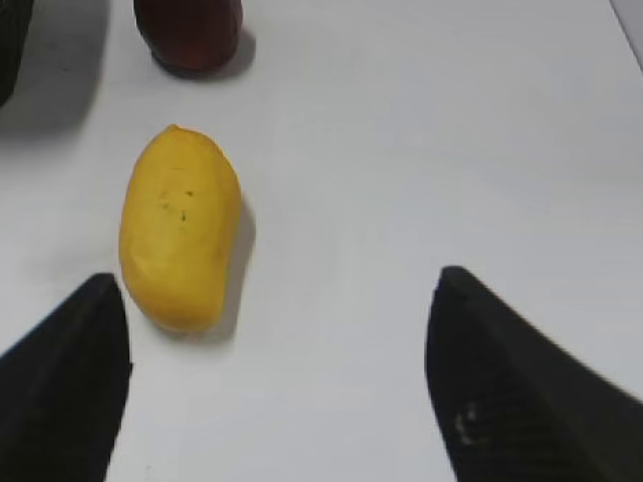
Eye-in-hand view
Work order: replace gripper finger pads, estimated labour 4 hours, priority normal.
[request] please estimate depth for the spot at pixel x=243, y=157
In centimetres, please. Digits only.
[reply] 38.4
[request] I want to know how far the mango at x=178, y=226 is from the camera. In centimetres, please. Digits only.
[reply] 30.1
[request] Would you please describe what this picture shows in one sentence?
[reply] A yellow, oval, fruit-like object lies on a white surface in front of two blurry black gripper fingers, with a dark red rounded object and something black partly visible at the top.
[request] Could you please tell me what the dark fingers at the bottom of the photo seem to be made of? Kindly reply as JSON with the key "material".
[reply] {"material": "plastic or rubber"}
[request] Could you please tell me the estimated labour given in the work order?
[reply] 4 hours
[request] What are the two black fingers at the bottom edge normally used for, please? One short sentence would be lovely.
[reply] They are used for gripping and picking up objects.
[request] What's the depth of the spot at pixel x=522, y=281 in this frame? In centimetres, please. Digits only.
[reply] 34.0
[request] What is the distance between the camera and the spot at pixel x=132, y=28? In centimetres, please. Digits only.
[reply] 44.2
